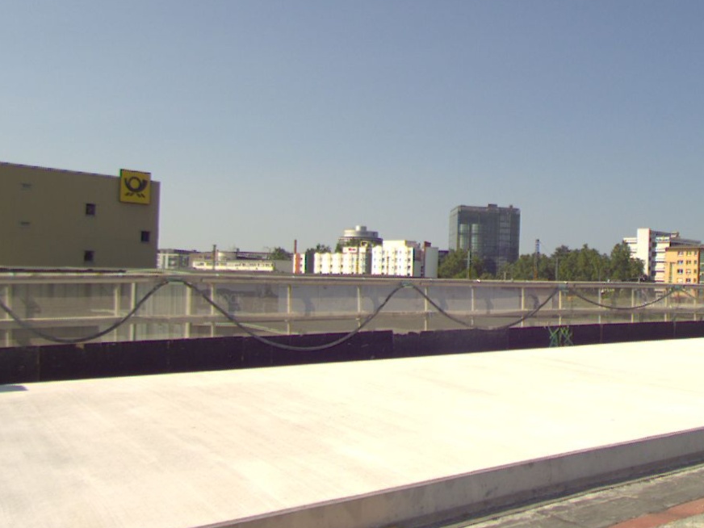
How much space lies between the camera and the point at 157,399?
8.02 meters

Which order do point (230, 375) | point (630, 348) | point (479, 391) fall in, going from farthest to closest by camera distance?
point (630, 348)
point (230, 375)
point (479, 391)

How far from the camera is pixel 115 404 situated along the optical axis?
25.5ft

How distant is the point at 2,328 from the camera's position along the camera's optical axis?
9.53 meters

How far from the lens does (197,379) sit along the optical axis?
918 centimetres

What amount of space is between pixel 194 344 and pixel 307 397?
2.95 m

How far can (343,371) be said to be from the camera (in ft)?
32.4

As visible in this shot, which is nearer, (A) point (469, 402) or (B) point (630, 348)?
(A) point (469, 402)

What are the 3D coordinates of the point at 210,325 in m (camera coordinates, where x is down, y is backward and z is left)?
(0.78, -10.82, 1.81)

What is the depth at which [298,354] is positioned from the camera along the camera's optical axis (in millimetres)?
11421

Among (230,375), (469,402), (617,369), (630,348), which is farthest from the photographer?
(630,348)

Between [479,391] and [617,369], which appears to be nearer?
[479,391]

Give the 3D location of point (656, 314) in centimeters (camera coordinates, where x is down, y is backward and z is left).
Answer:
(102, -1609, -637)

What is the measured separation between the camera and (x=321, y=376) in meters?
9.59

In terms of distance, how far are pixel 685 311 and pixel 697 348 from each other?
3.62m

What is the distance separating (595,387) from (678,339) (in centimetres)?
699

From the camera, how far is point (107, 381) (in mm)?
9048

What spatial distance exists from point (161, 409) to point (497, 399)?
3272 millimetres

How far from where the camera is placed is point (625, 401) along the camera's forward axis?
8004 millimetres

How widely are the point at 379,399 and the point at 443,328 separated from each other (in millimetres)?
5053

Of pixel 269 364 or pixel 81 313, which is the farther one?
pixel 269 364

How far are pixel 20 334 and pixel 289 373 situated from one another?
3.02 metres

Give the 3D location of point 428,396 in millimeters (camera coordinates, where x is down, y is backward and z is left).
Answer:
(1320, -8244, -806)
